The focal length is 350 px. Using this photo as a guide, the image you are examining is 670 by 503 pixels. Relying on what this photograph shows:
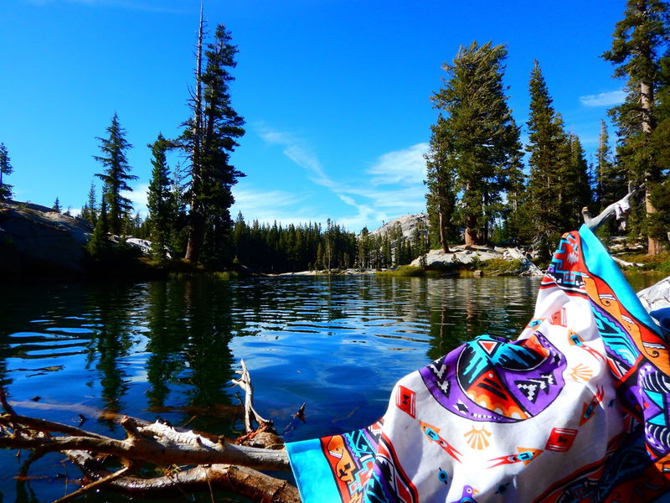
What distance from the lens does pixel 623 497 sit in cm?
136

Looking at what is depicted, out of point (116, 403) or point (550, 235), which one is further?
point (550, 235)

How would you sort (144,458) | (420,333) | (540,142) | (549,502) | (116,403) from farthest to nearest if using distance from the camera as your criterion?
1. (540,142)
2. (420,333)
3. (116,403)
4. (144,458)
5. (549,502)

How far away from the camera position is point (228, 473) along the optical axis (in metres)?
1.74

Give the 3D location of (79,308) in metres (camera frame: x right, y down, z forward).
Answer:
(-7.00, 1.55, 9.70)

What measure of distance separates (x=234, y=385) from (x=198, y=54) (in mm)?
32784

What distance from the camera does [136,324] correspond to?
7.25m

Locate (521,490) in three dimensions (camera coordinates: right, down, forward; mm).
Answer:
(666, 855, 1264)

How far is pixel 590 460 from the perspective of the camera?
132 centimetres

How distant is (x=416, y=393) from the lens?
1434 mm

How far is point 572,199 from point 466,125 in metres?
14.4

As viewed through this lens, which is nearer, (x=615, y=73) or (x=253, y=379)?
(x=253, y=379)

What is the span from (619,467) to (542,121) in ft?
132

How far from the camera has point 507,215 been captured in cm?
3466

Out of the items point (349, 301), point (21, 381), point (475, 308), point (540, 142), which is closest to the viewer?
point (21, 381)

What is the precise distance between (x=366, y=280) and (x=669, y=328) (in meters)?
30.9

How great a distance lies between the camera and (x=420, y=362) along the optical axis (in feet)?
15.1

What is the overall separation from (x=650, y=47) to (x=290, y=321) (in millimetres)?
34575

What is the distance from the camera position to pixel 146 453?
156 centimetres

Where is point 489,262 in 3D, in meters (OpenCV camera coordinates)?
(13.75, 1.01, 31.44)

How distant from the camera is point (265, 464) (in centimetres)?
164

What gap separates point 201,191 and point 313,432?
96.5 ft

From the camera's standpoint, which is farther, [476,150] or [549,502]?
[476,150]
